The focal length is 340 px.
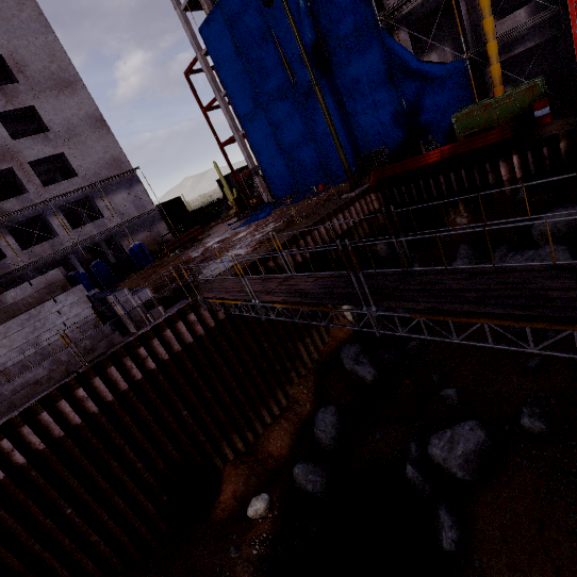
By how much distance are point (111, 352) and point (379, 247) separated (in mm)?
13303

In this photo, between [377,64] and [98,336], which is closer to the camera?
[98,336]

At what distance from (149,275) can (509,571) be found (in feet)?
80.0

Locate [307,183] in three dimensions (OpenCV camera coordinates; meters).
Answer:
(1.70, -9.33, 29.91)

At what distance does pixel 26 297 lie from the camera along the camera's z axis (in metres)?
10.8

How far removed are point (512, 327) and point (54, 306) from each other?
45.5 ft

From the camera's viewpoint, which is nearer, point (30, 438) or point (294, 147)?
point (30, 438)

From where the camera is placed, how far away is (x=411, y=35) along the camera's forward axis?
23299mm

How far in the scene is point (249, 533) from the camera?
1134 cm

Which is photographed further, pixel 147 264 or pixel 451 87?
pixel 147 264

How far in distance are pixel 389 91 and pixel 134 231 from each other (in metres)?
25.8

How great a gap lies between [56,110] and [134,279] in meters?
17.3

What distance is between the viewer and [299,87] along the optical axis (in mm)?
25127

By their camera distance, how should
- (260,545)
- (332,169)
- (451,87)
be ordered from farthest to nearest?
1. (332,169)
2. (451,87)
3. (260,545)

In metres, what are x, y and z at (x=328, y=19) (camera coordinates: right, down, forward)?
(2.54, -16.94, 20.92)

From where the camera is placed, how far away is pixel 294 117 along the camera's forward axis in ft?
88.5

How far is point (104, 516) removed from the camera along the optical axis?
10965mm

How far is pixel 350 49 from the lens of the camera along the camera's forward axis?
20949 millimetres

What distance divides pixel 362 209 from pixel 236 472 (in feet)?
45.1

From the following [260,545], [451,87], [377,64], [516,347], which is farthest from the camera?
[377,64]

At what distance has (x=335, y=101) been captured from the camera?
2363cm

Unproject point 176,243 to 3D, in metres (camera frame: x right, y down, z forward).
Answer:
(-10.50, -4.30, 32.33)

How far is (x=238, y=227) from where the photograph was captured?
28.1 metres
